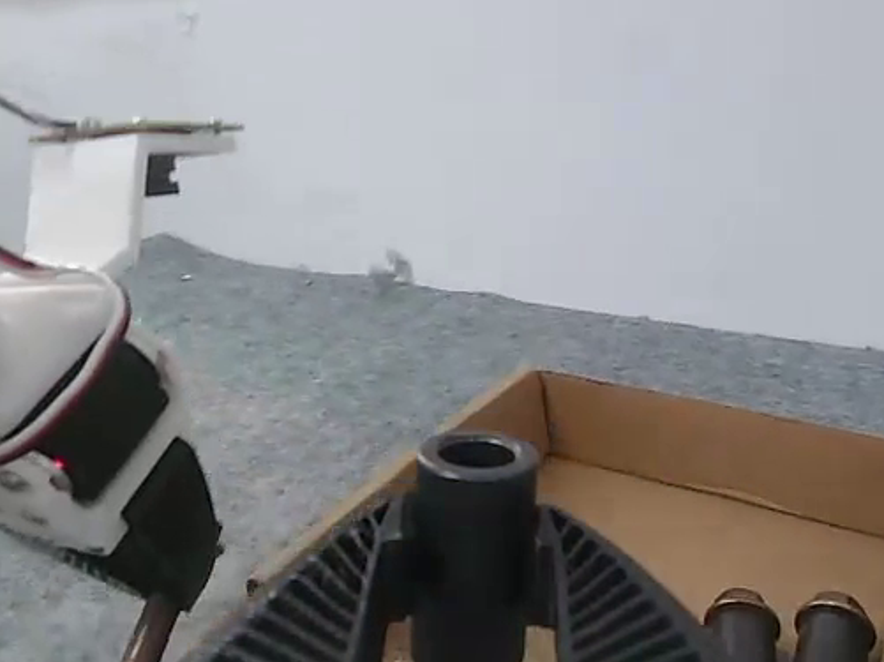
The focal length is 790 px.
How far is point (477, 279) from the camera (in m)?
0.509
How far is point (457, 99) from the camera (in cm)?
46.5
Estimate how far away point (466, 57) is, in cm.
45.2
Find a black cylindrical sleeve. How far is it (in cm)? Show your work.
Pixel: (470, 571)
Opposite edges: (420, 558), (535, 558)
Size in pixels = 535 - 420 = 115 px
Real size ≈ 1.6 cm
Depth = focal length * real size / size in pixels = 790 * 1.6 / 115 = 11.0 cm
